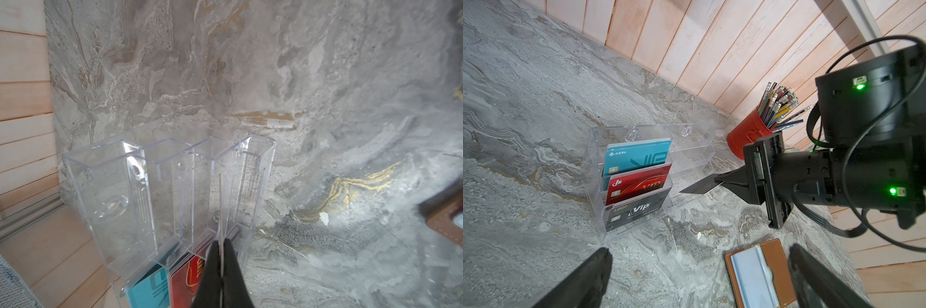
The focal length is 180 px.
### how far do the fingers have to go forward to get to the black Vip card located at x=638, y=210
The black Vip card located at x=638, y=210 is 0.132 m ahead.

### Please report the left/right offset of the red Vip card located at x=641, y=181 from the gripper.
Roughly 0.072 m to the left for the red Vip card located at x=641, y=181.

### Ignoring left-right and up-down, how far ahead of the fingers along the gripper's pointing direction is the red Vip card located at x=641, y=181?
Roughly 0.137 m.

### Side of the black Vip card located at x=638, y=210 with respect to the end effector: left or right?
Looks like left.

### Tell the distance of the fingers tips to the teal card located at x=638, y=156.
About 0.160 m straight-line.

